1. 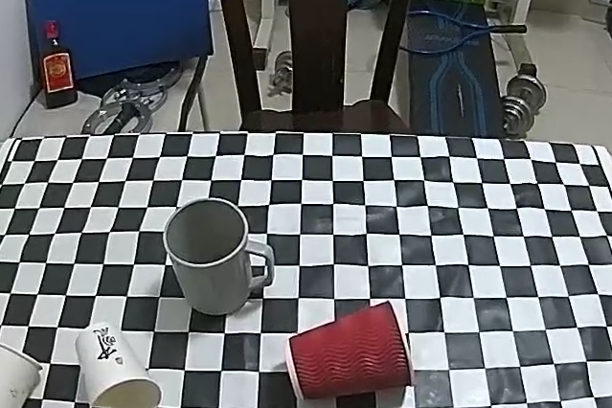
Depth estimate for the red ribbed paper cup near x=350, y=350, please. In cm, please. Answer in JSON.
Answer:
{"value_cm": 52.7}
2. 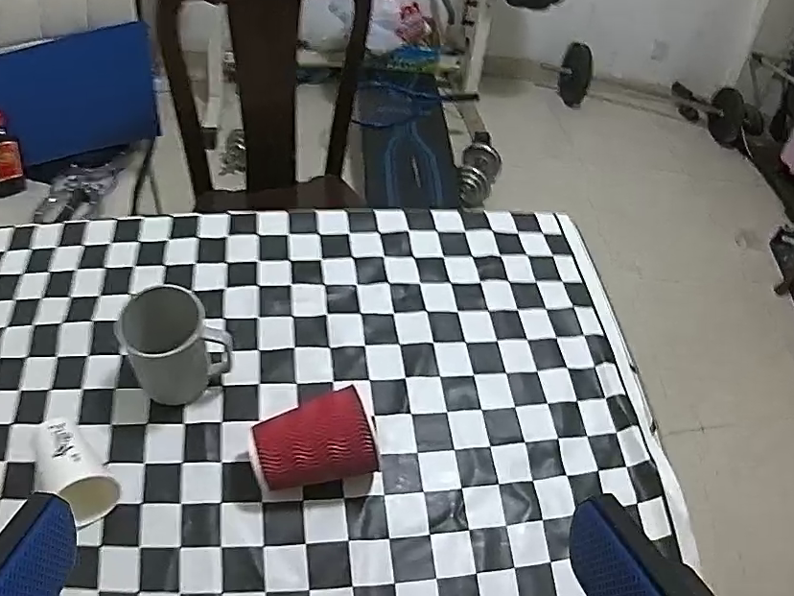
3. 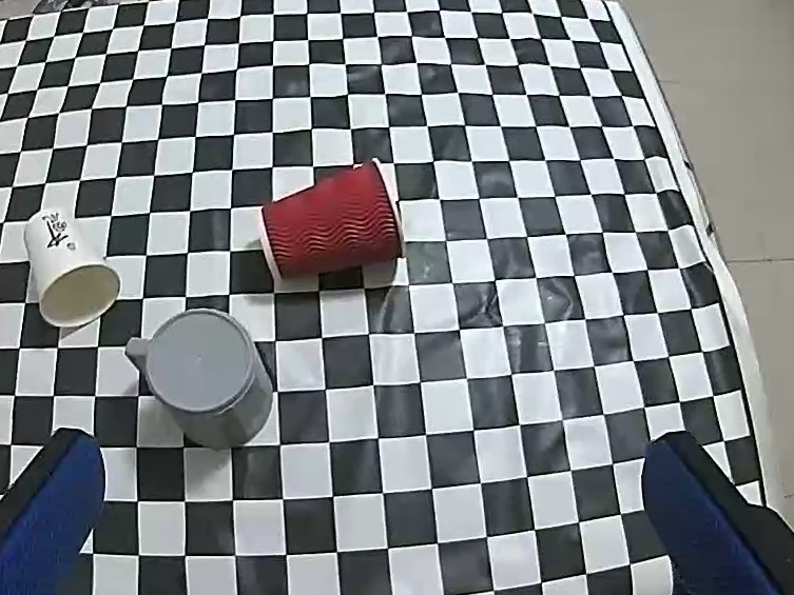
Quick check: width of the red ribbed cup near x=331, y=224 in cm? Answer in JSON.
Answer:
{"value_cm": 7.9}
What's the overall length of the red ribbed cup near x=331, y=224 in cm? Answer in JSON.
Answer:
{"value_cm": 11.1}
